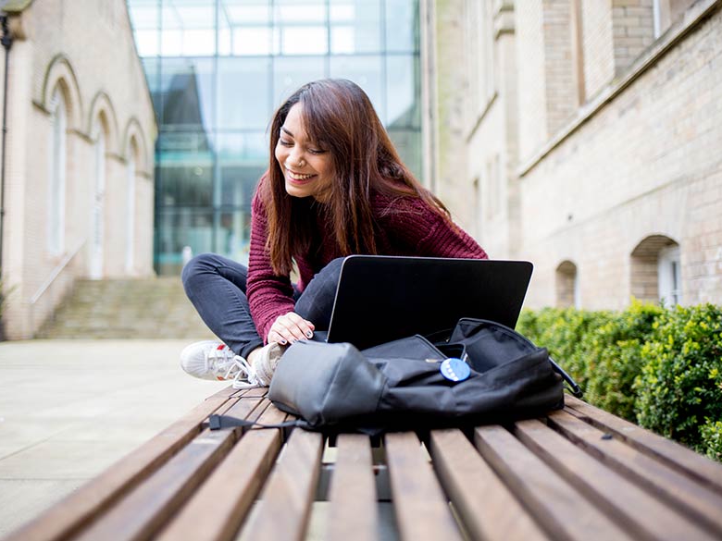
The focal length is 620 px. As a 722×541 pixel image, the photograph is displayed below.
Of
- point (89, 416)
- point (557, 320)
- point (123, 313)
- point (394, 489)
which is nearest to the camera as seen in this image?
point (394, 489)

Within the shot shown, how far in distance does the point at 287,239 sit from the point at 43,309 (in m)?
12.4

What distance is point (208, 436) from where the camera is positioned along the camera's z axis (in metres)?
1.28

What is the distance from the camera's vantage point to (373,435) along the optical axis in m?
1.31

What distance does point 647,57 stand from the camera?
220 inches

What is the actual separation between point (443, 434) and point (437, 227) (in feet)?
3.03

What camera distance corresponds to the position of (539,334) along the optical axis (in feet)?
20.0

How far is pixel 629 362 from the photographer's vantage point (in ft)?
11.9

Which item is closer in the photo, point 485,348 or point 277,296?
point 485,348

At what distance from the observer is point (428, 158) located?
19635 mm

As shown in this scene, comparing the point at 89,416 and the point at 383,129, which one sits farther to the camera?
the point at 89,416

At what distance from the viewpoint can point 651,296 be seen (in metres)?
6.18

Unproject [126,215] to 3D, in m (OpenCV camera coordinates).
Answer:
(-7.36, -1.74, 19.25)

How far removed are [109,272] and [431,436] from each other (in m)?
17.7

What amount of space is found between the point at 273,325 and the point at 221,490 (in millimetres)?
1094

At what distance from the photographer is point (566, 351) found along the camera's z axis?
4855mm

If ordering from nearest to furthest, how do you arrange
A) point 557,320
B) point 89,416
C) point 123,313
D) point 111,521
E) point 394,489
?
point 111,521 < point 394,489 < point 89,416 < point 557,320 < point 123,313

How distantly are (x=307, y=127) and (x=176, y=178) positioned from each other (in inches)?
819

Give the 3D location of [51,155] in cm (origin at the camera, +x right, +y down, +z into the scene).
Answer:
(-685, -254, 1356)

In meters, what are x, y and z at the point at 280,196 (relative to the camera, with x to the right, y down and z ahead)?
(-0.29, -0.26, 2.20)

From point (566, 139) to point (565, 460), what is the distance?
7.79 metres

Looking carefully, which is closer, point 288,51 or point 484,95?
point 484,95

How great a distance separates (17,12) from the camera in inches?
448
